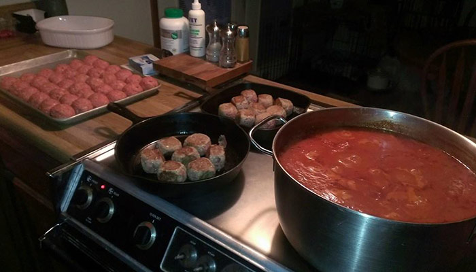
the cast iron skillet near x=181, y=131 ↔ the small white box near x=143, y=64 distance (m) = 0.4
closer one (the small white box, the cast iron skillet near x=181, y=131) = cast iron skillet
